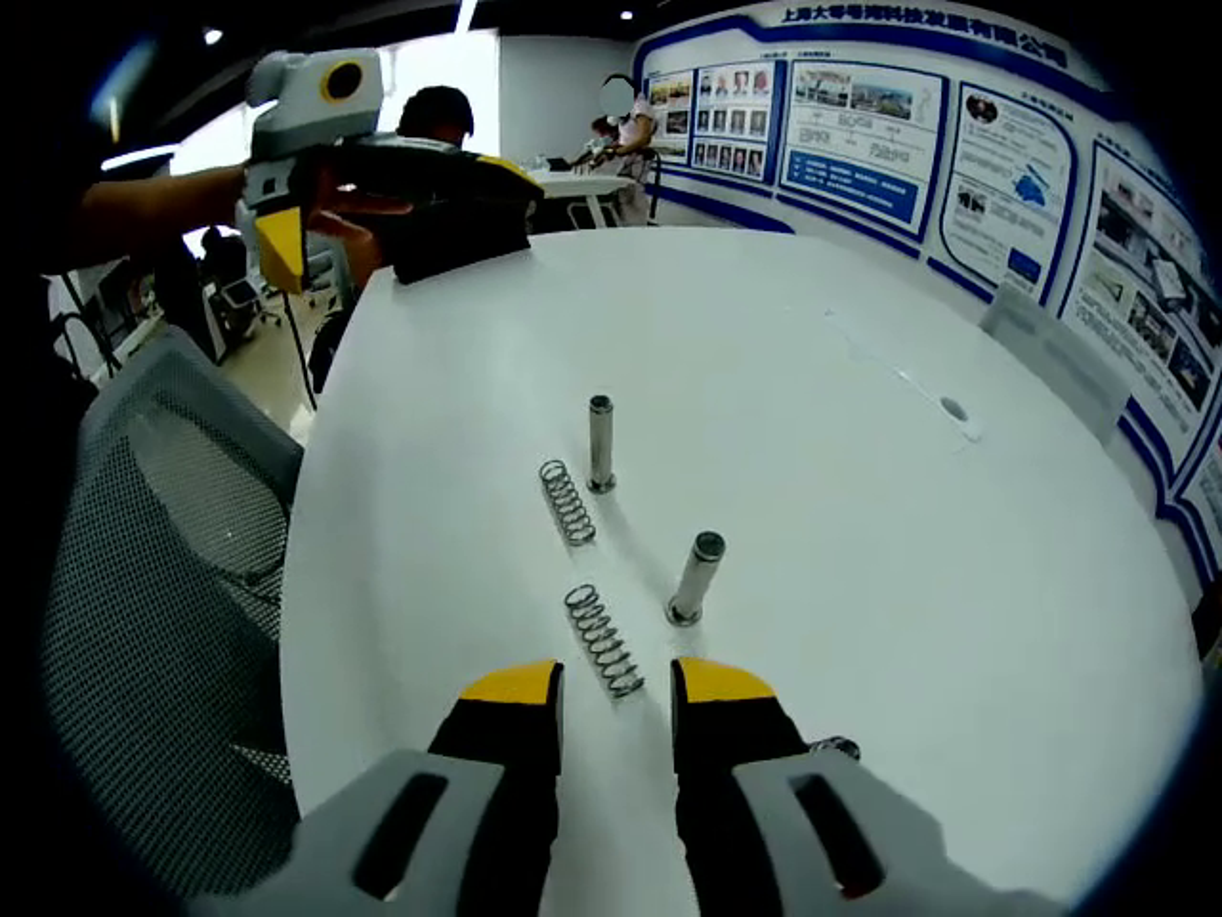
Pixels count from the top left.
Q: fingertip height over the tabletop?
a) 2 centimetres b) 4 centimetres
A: b
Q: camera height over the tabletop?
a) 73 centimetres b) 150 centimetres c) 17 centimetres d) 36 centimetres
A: c
